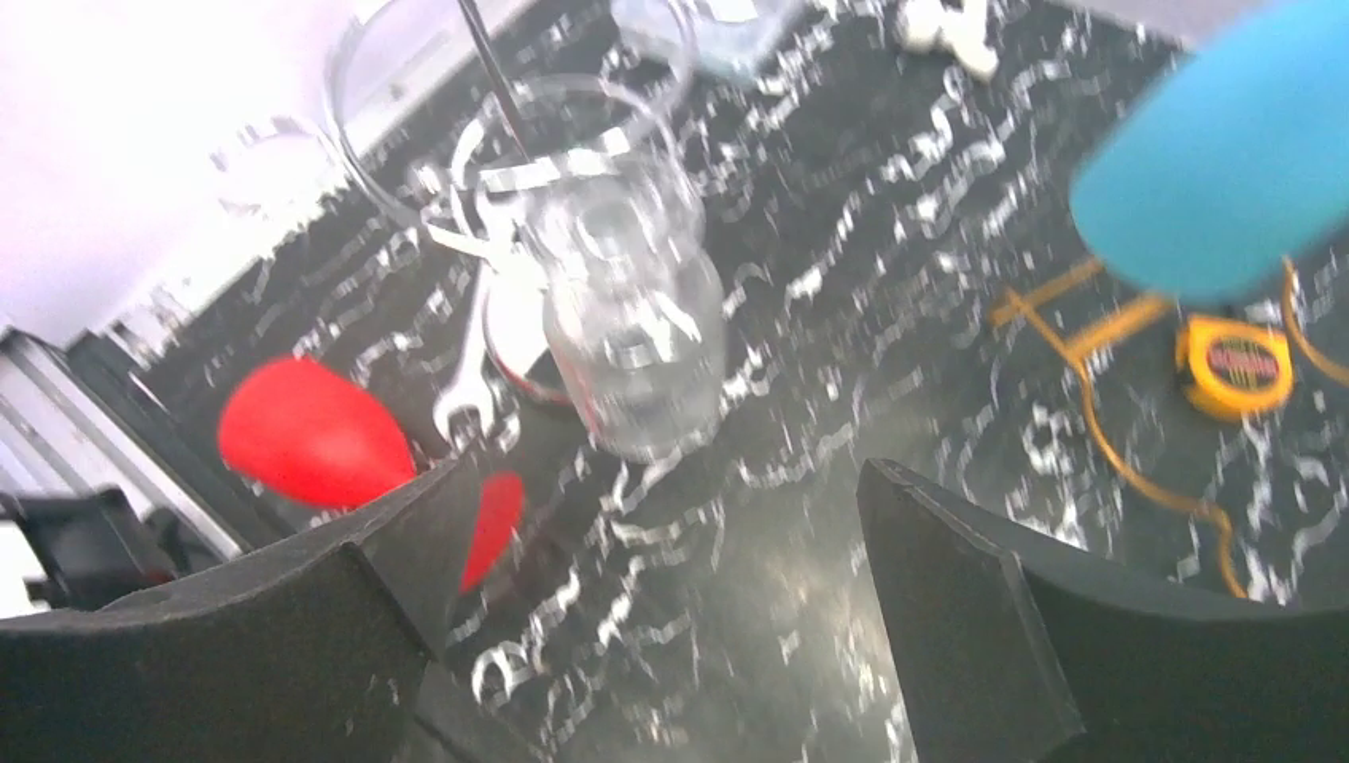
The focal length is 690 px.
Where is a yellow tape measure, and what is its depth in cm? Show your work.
Pixel: (1233, 358)
Opposite edges: (1225, 420), (1241, 323)
Size in the image = sqrt((1241 - 1225)^2 + (420 - 323)^2) = 98 px
True size: about 6.3 cm
Depth = focal length * true size / size in the image = 690 * 6.3 / 98 = 44.4 cm
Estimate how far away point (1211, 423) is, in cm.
42.4
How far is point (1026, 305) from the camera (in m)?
0.47
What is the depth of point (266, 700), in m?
0.07
